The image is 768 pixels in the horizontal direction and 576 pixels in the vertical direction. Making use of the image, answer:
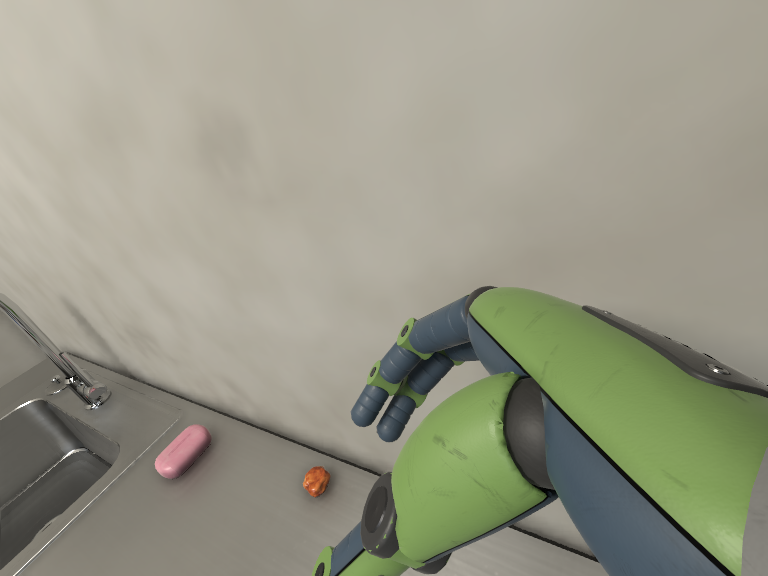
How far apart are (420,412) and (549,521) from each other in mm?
174

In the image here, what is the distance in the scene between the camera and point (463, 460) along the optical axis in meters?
0.078

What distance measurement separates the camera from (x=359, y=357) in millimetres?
369

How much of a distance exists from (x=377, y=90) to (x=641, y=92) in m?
0.127

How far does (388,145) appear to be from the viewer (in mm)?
222

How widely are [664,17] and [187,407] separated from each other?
2.715ft

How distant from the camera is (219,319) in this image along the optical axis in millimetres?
470

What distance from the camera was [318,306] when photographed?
35.2 centimetres

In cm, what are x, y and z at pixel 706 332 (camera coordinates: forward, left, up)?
(19.7, -17.4, -2.4)

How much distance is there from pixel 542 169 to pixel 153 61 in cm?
28.8

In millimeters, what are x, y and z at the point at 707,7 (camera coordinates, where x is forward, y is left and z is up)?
(133, -117, 102)

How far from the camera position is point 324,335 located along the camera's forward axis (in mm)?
376

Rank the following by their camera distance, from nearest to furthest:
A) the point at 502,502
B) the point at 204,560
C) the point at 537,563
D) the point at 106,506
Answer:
the point at 502,502
the point at 537,563
the point at 204,560
the point at 106,506

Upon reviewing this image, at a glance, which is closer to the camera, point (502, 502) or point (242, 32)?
point (502, 502)

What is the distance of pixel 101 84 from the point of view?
1.036ft

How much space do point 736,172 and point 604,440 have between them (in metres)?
0.168

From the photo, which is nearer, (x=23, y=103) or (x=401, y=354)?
(x=401, y=354)

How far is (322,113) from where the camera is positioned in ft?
0.758

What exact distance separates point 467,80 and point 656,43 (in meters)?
0.076

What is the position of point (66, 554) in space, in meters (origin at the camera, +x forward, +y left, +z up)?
(0.515, 0.447, -0.375)

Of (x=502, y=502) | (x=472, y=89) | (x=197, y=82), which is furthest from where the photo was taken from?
(x=197, y=82)

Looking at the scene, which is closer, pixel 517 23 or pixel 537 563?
pixel 517 23

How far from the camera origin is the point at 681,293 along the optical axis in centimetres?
19.2
